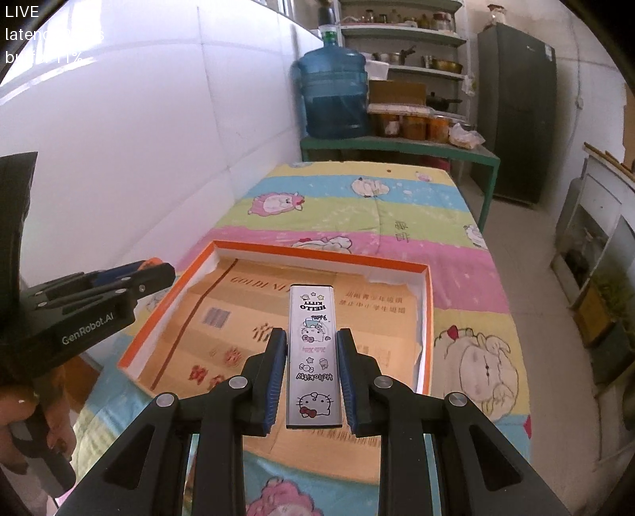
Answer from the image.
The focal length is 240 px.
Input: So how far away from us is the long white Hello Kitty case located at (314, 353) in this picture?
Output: about 114 mm
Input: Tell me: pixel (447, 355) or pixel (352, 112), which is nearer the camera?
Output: pixel (447, 355)
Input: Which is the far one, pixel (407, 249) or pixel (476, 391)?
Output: pixel (407, 249)
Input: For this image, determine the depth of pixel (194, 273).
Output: about 311 mm
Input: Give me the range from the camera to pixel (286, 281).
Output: about 307 mm
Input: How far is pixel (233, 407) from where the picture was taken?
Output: about 63 mm
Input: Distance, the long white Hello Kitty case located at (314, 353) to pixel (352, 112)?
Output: about 966 mm
